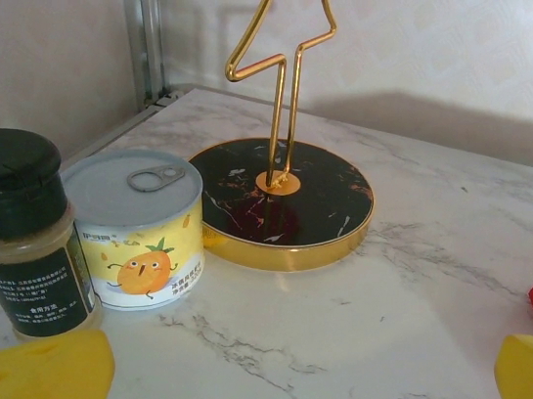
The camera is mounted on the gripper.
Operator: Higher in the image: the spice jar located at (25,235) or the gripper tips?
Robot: the spice jar located at (25,235)
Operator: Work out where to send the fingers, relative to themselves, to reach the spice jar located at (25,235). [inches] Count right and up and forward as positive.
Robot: -4.2, 0.0, 2.2
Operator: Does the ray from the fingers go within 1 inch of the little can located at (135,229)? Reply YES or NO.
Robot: NO
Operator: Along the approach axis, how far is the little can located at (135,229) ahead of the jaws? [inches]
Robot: 3.6
